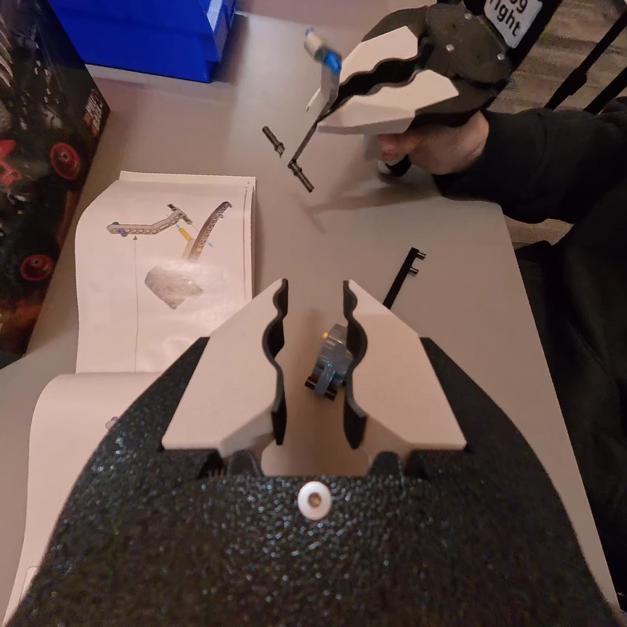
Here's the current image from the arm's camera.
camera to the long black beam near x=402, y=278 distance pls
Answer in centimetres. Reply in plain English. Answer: The long black beam near x=402, y=278 sits about 25.4 centimetres away.
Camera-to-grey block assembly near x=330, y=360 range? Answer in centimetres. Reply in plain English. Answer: The camera is 18.6 centimetres from the grey block assembly near x=330, y=360.
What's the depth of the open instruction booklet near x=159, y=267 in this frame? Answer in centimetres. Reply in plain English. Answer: It's about 21.3 centimetres away.
